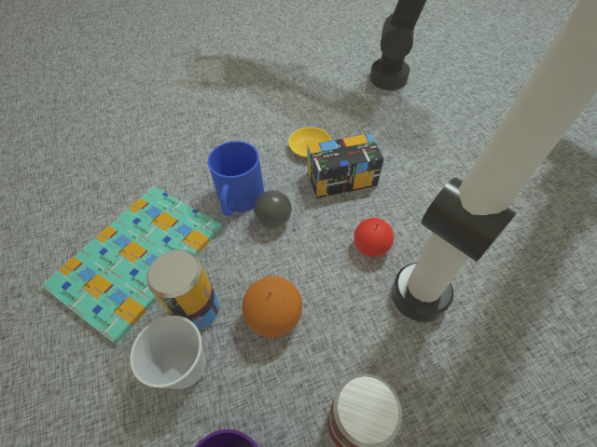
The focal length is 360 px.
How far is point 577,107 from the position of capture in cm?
28.1

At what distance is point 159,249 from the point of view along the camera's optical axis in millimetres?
585

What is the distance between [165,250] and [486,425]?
510mm

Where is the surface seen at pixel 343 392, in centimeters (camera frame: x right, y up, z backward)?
(4.5, -16.7, -35.7)

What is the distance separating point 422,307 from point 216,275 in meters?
0.309

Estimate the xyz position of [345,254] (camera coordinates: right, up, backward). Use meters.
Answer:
(0.076, -0.051, -0.587)

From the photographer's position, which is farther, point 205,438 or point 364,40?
point 364,40

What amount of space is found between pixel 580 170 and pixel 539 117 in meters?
0.520

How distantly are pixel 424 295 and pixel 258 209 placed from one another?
278mm

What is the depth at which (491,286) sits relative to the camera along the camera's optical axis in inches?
21.70

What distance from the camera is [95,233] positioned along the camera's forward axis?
619 millimetres

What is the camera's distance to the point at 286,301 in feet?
1.532

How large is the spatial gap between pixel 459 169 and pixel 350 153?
9.07 inches

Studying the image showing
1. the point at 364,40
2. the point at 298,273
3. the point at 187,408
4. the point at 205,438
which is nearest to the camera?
the point at 205,438

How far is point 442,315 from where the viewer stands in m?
0.526

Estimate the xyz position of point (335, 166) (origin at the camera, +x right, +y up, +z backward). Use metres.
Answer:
(0.061, 0.095, -0.602)

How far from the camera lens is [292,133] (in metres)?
0.729

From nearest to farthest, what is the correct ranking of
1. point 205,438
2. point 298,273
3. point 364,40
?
point 205,438, point 298,273, point 364,40

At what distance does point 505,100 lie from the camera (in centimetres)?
81.0

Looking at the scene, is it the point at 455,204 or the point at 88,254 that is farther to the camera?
the point at 88,254

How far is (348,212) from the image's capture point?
0.636 m

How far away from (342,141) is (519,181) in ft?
1.155
